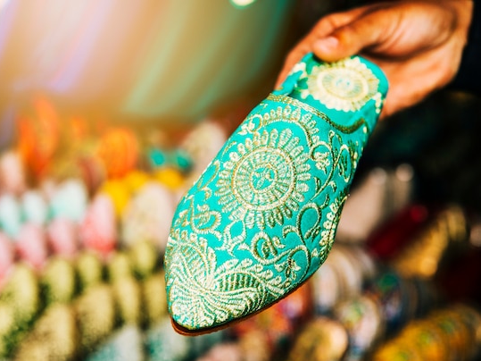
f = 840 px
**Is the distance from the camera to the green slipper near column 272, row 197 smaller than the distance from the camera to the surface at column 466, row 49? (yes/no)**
yes

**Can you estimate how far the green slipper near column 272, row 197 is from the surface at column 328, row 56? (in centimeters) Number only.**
12.8

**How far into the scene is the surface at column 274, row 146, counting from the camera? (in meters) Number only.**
0.601

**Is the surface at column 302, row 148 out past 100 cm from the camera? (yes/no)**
no

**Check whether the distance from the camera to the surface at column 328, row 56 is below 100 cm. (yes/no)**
yes

